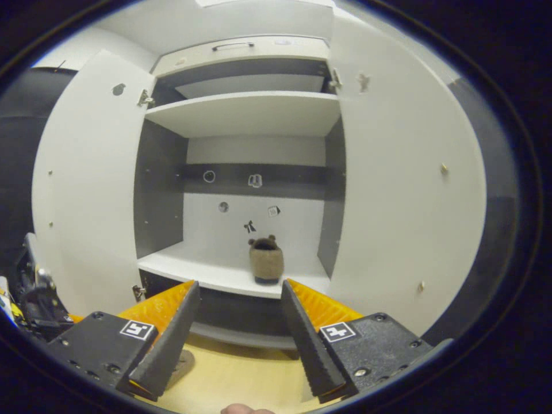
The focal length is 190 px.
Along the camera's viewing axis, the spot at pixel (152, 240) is 0.432 m out.
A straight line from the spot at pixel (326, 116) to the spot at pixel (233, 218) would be 0.462 m long.
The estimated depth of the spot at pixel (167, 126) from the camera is 0.451 m.
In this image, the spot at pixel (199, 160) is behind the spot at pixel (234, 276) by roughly 0.233 m.
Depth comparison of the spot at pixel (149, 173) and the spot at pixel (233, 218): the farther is the spot at pixel (233, 218).
